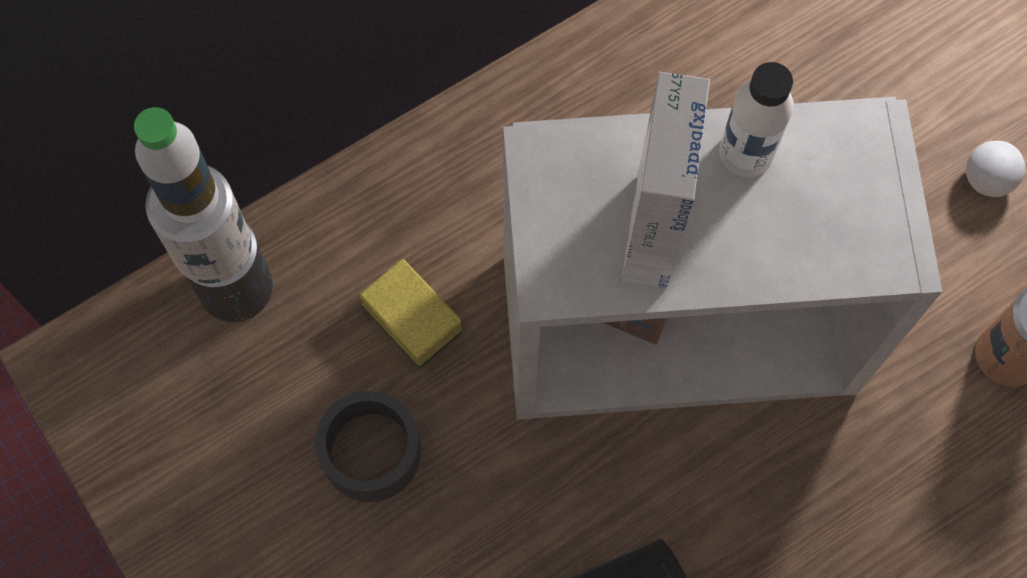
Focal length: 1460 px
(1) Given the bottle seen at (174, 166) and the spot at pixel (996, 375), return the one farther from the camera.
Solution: Probably the spot at pixel (996, 375).
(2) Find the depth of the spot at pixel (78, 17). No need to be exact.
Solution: It's about 1.6 metres away.
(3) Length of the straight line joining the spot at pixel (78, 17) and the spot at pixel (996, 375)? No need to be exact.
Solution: I get 1.0 metres.
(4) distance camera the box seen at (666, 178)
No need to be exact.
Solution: Looks like 1.0 metres.
